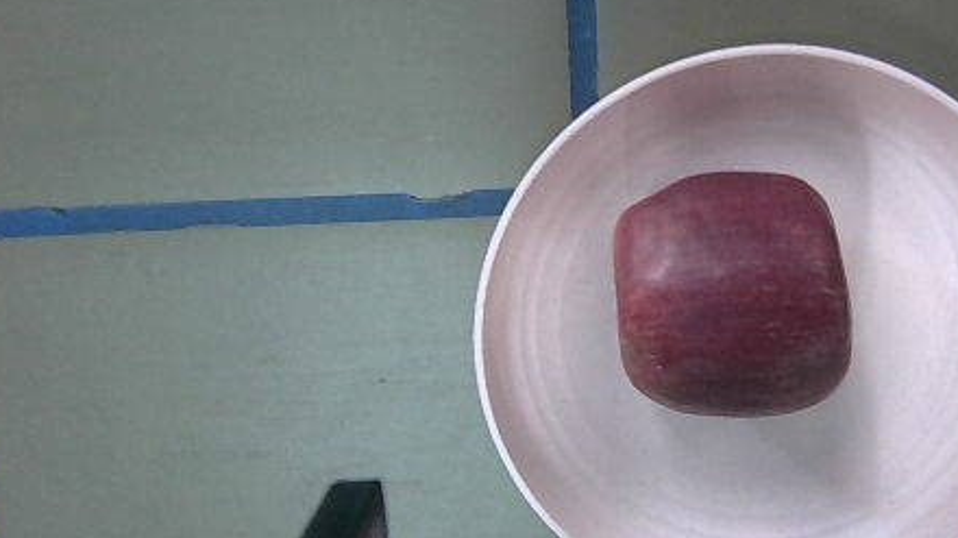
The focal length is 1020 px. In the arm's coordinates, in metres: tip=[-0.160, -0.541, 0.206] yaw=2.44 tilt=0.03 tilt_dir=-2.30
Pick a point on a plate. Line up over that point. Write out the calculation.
Plate: at (804, 512)
Where the gripper would land: (668, 318)
Gap right in the picture: about 0.051 m
Gap up in the picture: about -0.091 m
Picture right, in the arm's axes = (cos(yaw), sin(yaw)) = (cos(2.44), sin(2.44)) = (-0.764, 0.645)
Picture up, in the arm's axes = (-sin(yaw), cos(yaw)) = (-0.645, -0.764)
Move = gap right * picture right + gap up * picture up = 0.051 * (-0.764, 0.645) + (-0.091) * (-0.645, -0.764) = (0.020, 0.102) m
Target = tip + move = (-0.160, -0.541) + (0.020, 0.102) = (-0.140, -0.439) m
Distance to move = sqrt(0.020^2 + 0.102^2) = 0.104 m
Lined up to begin with (within 0.02 m)? 0.104 >= 0.02, so no
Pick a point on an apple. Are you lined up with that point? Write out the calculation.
Apple: at (726, 258)
Where the gripper would land: (668, 318)
Gap right in the picture: about 0.016 m
Gap up in the picture: about 0.016 m
Picture right, in the arm's axes = (cos(yaw), sin(yaw)) = (cos(2.44), sin(2.44)) = (-0.764, 0.645)
Picture up, in the arm's axes = (-sin(yaw), cos(yaw)) = (-0.645, -0.764)
Move = gap right * picture right + gap up * picture up = 0.016 * (-0.764, 0.645) + 0.016 * (-0.645, -0.764) = (-0.023, -0.002) m
Target = tip + move = (-0.160, -0.541) + (-0.023, -0.002) = (-0.183, -0.543) m
Distance to move = sqrt((-0.023)^2 + (-0.002)^2) = 0.023 m
Lined up (within 0.02 m)? 0.023 >= 0.02, so no
